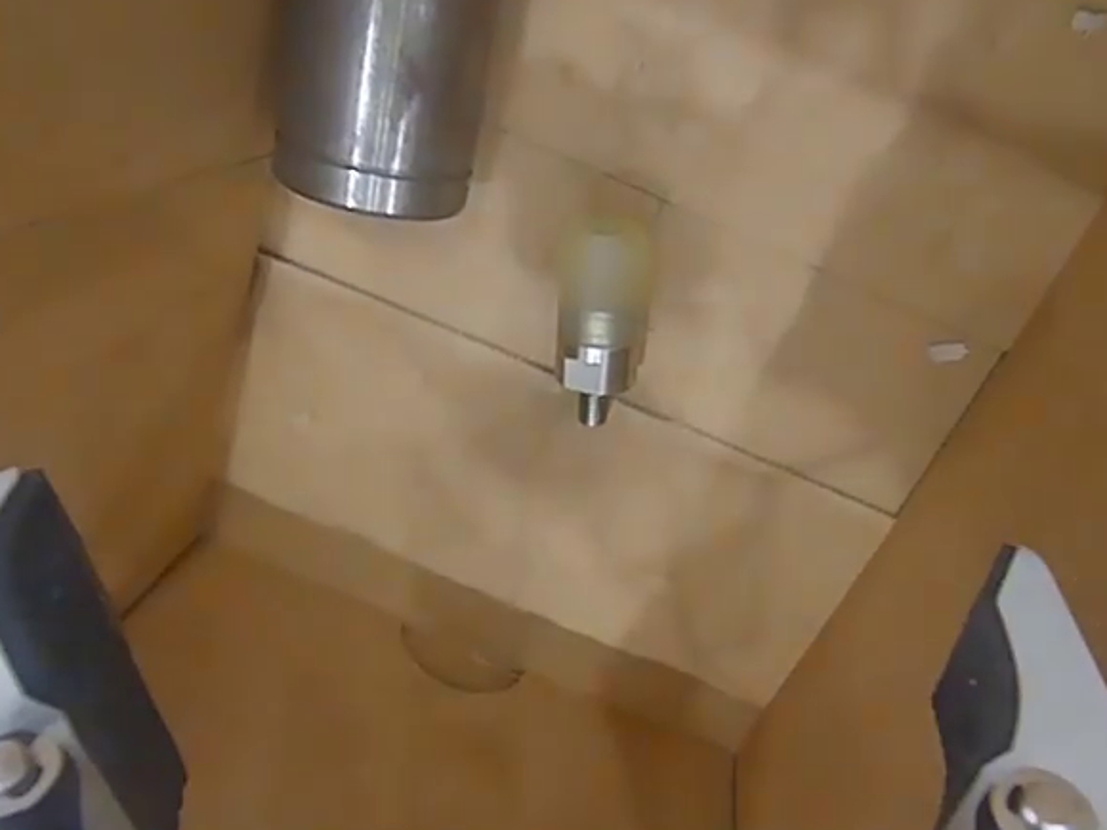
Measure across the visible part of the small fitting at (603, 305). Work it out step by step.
Real size ≈ 5.9 cm
Opposite edges: (596, 425), (608, 227)
Size in the image = sqrt((608 - 596)^2 + (425 - 227)^2) = 198 px
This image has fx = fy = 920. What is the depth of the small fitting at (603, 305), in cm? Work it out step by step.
Distance from the camera = focal length * real size / size in the image = 920 * 5.9 / 198 = 27.4 cm
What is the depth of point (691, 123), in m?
0.249
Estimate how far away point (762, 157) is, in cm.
25.0
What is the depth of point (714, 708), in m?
0.343
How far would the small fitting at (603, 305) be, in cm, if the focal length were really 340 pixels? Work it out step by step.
Distance from the camera = focal length * real size / size in the image = 340 * 5.9 / 198 = 10.1 cm
